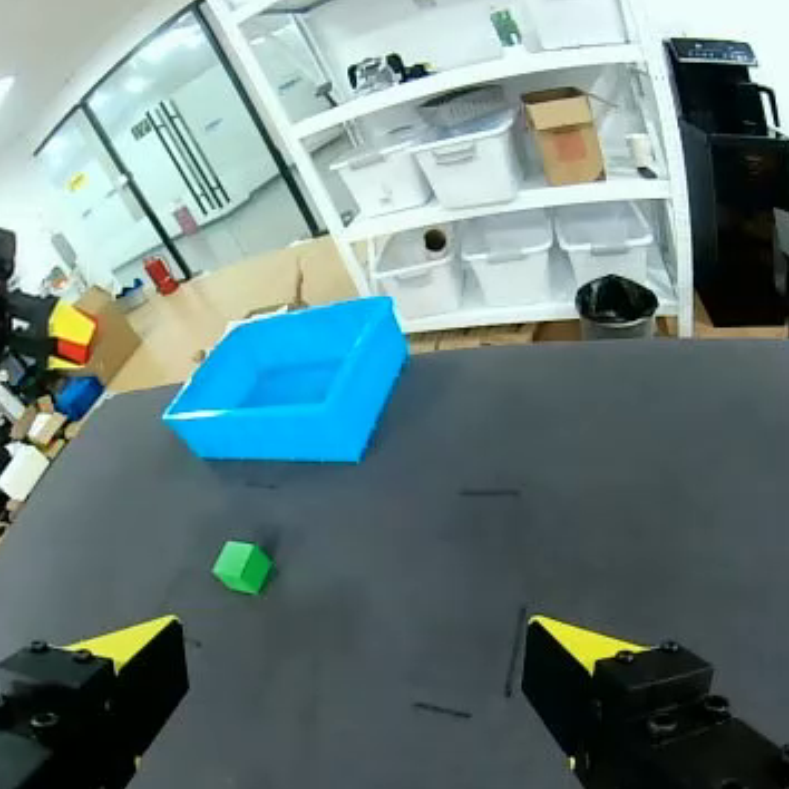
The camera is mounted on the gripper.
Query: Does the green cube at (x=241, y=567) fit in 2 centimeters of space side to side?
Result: no
